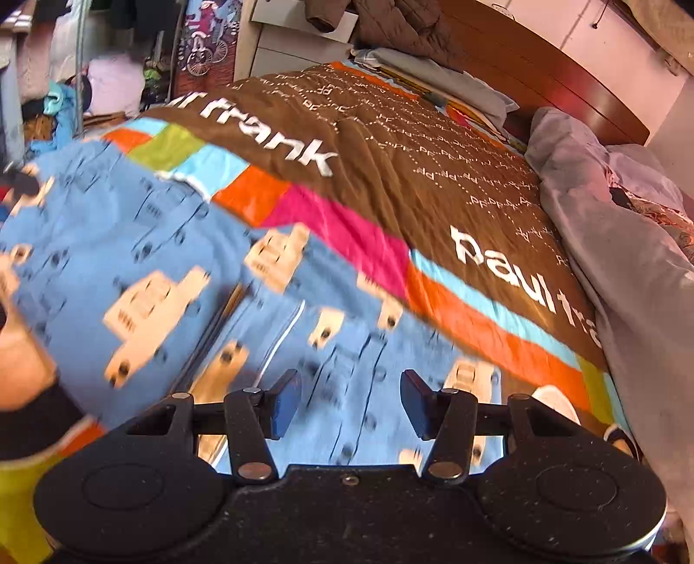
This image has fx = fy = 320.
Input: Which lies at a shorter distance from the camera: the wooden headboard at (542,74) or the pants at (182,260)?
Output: The pants is closer to the camera.
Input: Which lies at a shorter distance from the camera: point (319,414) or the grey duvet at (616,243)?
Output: Point (319,414) is closer to the camera.
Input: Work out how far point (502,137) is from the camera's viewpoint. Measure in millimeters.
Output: Maybe 1054 millimeters.
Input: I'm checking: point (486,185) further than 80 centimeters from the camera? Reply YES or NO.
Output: NO.
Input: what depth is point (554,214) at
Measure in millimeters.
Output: 599 millimeters.
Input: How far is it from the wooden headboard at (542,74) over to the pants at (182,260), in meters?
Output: About 1.723 meters, straight-line.
